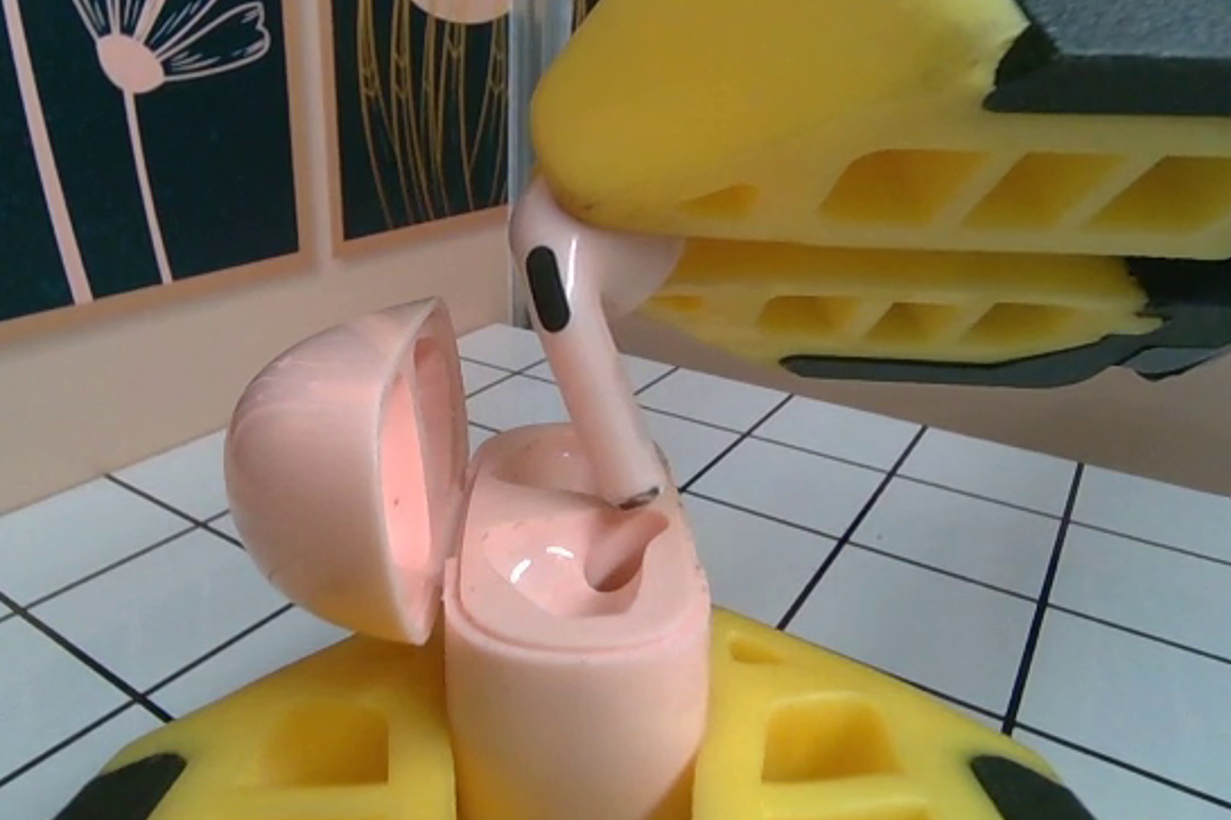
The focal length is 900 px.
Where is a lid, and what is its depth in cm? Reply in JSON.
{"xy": [348, 432], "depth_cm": 6.4}
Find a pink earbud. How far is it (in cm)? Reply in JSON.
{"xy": [588, 274], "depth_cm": 8.0}
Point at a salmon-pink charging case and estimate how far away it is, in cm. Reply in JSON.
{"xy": [574, 602], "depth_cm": 7.2}
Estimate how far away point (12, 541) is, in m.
0.481
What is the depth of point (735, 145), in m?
0.070
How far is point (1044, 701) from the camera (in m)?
0.376
